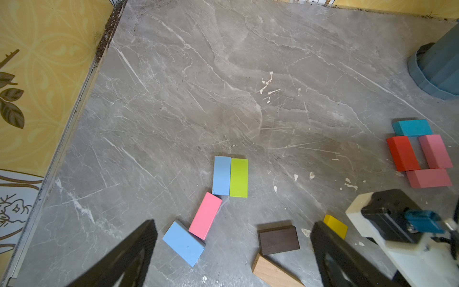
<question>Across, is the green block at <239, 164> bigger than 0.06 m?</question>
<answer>No.</answer>
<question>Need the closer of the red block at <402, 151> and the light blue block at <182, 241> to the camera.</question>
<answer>light blue block</answer>
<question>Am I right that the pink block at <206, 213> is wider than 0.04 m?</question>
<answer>No.</answer>
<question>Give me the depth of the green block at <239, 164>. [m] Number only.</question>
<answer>0.28</answer>
